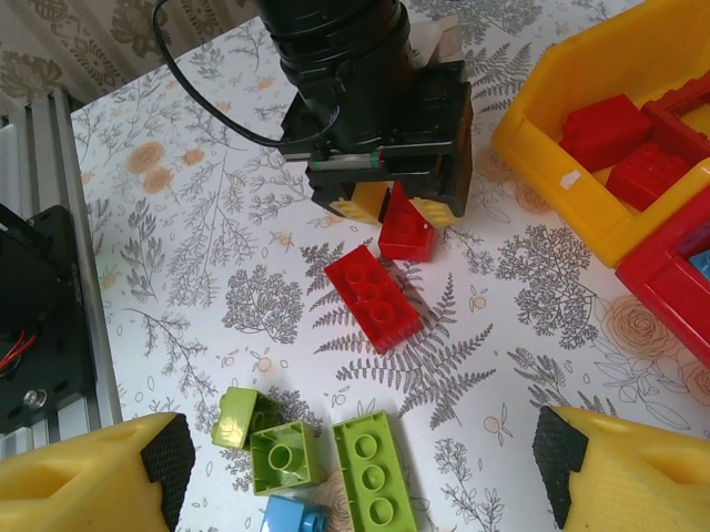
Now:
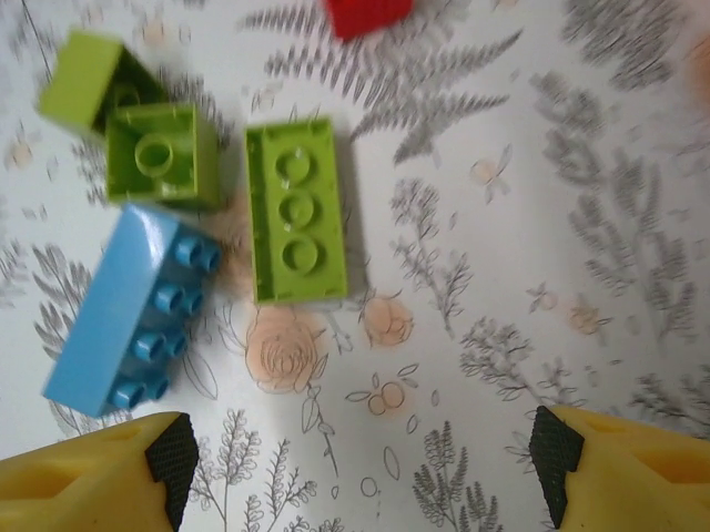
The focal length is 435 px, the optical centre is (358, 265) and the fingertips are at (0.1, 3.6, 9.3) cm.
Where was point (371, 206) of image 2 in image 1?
[422, 463]
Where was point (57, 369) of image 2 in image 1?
out of view
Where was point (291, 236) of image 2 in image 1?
[373, 497]
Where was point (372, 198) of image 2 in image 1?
[421, 457]
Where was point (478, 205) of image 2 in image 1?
[495, 449]
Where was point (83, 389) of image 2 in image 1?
out of view
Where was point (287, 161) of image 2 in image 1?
[362, 442]
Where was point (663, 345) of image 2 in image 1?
out of view
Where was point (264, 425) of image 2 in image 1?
out of view
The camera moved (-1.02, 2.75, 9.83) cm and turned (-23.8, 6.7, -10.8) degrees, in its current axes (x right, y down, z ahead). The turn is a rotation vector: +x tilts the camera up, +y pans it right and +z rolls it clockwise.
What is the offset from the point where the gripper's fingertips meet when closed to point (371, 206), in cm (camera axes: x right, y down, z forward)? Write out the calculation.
In image 1: (422, 463)
Lens distortion: small
Corrected for the turn = (422, 463) rotated by (23.8, -6.7, 10.8) degrees = (349, 273)
Shift in y = 273 − 206 = 67 px
Pixels from centre = 273 − 265 = 8 px
Depth = (focal length × move down − pixels from centre × move ahead) / shift = (435 × 2.75 − 8 × 9.83) / 67 = (1196.25 − 78.64) / 67 = 1117.61 / 67 = 16.7 cm
Right of the camera = (x − centre x) × depth / focal length = (371 − 358) × 16.7 / 435 = 0.5 cm
Down from the camera = (y − centre y) × depth / focal length = (206 − 265) × 16.7 / 435 = -2.3 cm
Offset = (right, down, depth) − fingertips = (0.5, -2.3, 16.7) − (0.1, 3.6, 9.3) = (0.4, -5.9, 7.4) cm
Between the fingers? no
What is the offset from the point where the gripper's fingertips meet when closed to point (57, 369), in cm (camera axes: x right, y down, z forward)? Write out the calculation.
In image 1: out of view, so can't triangulate
Depth by eye ≈ 12.8 cm
Right of the camera = (x − centre x) × depth / focal length = (57 − 358) × 12.8 / 435 = -8.9 cm
Down from the camera = (y − centre y) × depth / focal length = (369 − 265) × 12.8 / 435 = 3.1 cm
Offset = (right, down, depth) − fingertips = (-8.9, 3.1, 12.8) − (0.1, 3.6, 9.3) = (-9.0, -0.5, 3.5) cm
Between the fingers? no
